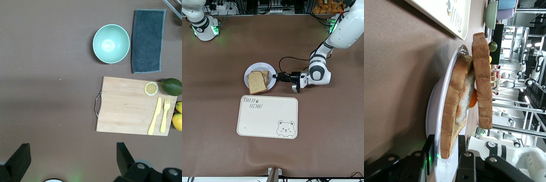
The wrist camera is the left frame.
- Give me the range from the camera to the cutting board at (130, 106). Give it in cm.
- roughly 62.7 centimeters
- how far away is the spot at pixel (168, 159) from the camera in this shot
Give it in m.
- roughly 0.713 meters
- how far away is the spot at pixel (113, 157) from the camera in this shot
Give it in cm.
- roughly 67.6 centimeters
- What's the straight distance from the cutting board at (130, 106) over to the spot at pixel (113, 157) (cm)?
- roughly 25.2 centimeters
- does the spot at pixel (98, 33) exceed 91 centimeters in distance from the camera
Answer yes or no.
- no
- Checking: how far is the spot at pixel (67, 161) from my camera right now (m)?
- roughly 0.654 meters
